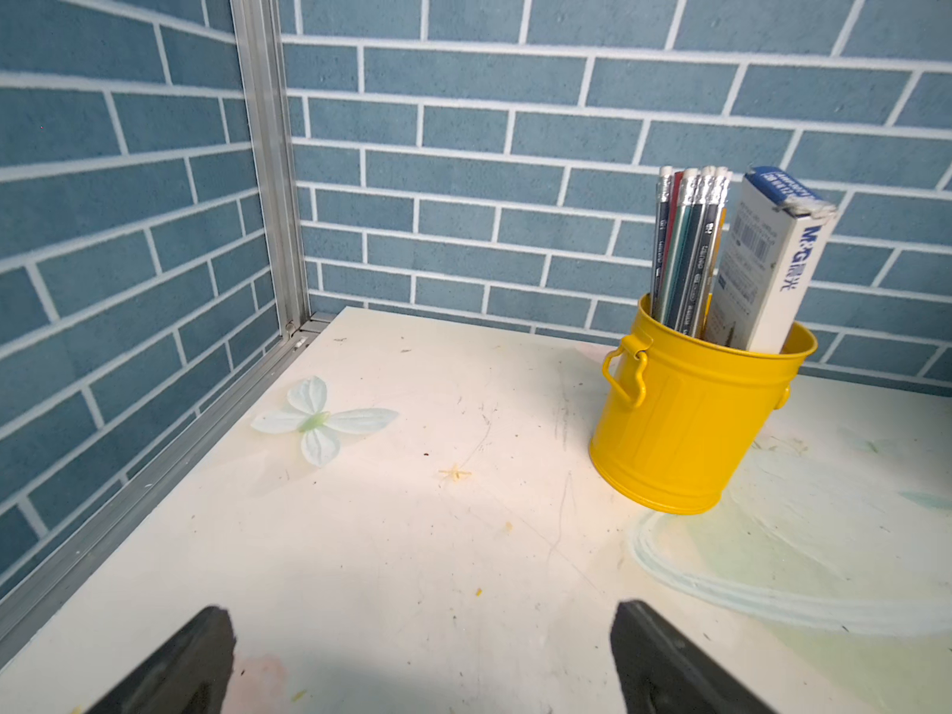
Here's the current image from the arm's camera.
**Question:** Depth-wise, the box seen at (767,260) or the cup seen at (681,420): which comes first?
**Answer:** The box is in front.

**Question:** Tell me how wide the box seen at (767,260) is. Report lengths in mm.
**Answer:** Approximately 49 millimetres.

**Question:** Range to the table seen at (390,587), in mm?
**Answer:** It's roughly 220 millimetres from the lens.

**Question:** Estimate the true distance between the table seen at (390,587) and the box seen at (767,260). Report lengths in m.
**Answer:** roughly 0.255 metres

